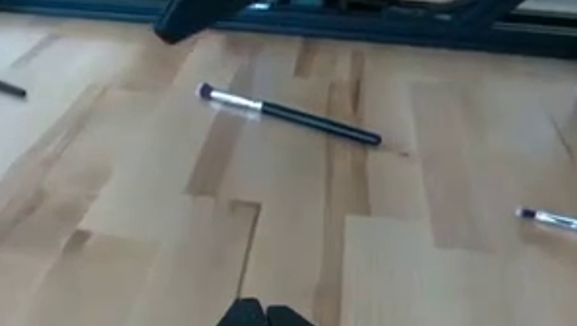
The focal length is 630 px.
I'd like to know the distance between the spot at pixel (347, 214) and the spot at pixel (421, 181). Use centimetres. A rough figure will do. approx 6 cm
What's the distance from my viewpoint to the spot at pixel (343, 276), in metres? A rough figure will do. Somewhere near 0.29 m.
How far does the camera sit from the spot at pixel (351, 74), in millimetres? About 506 mm.
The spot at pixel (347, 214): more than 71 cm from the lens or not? no
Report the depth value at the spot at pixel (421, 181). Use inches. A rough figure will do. Around 15 in.
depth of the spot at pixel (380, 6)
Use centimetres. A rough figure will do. Roughly 61 cm.
